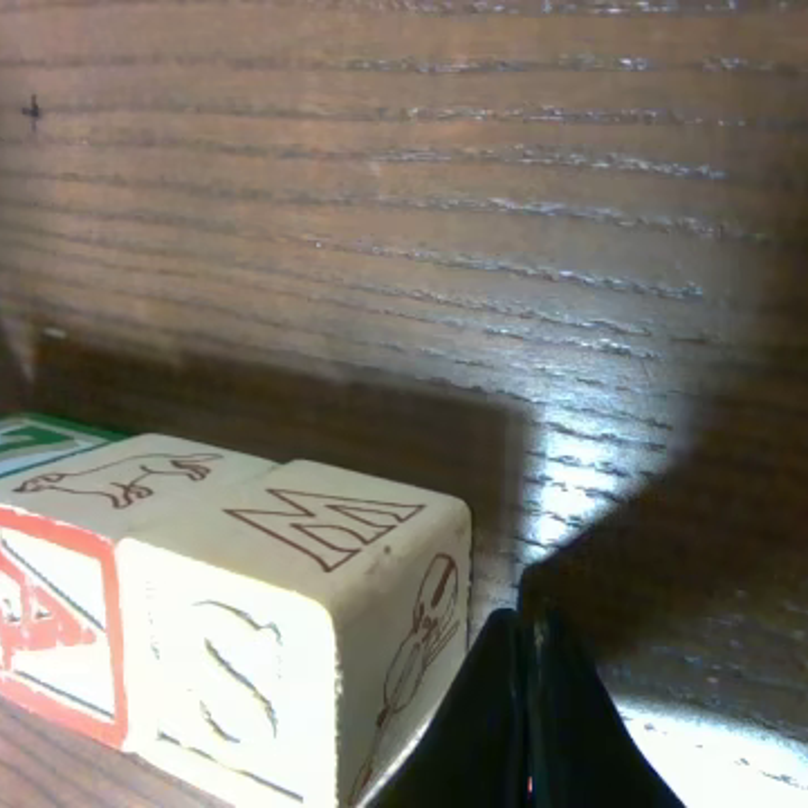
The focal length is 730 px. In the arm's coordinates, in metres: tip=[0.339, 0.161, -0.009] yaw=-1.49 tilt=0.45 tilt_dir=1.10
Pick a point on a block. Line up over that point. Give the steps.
Block: pixel (295, 586)
Going straight down, the gripper lands at: (526, 652)
Gap right in the picture ≈ -0.014 m
Gap up in the picture ≈ 0.020 m
Picture right, in the arm's axes = (cos(yaw), sin(yaw)) = (cos(-1.49), sin(-1.49)) = (0.081, -0.997)
Picture up, in the arm's axes = (-sin(yaw), cos(yaw)) = (0.997, 0.081)
Move = gap right * picture right + gap up * picture up = -0.014 * (0.081, -0.997) + 0.020 * (0.997, 0.081) = (0.019, 0.016) m
Target = tip + move = (0.339, 0.161) + (0.019, 0.016) = (0.358, 0.177) m
Length of the move = sqrt(0.019^2 + 0.016^2) = 0.025 m
Lined up before moving (within 0.02 m)? 0.025 >= 0.02, so no
